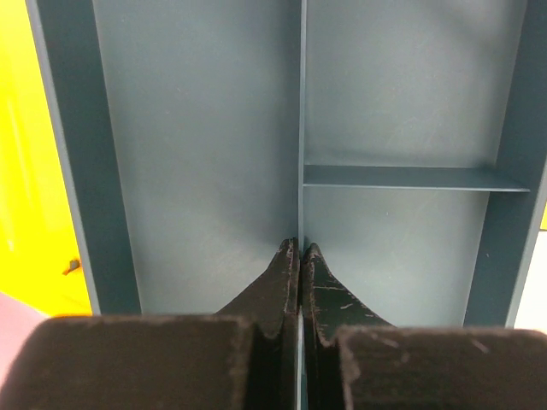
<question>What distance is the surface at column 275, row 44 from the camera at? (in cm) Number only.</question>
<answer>13.2</answer>
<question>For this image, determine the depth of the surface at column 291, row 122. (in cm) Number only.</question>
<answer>13.9</answer>
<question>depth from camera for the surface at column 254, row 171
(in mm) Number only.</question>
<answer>147</answer>
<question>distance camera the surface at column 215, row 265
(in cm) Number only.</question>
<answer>16.2</answer>
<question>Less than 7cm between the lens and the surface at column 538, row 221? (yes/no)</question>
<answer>no</answer>
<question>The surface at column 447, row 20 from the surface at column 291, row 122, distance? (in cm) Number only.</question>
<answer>6.5</answer>
